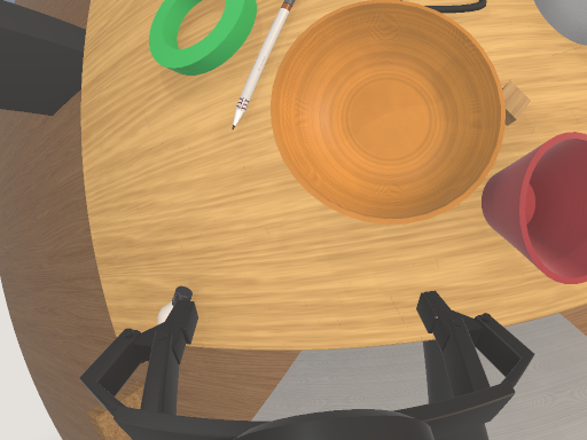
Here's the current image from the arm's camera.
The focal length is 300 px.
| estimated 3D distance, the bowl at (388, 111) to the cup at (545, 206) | 133 mm |
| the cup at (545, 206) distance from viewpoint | 154 mm |
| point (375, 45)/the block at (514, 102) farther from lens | Point (375, 45) |
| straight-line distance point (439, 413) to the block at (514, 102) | 193 mm |
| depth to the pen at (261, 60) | 224 mm |
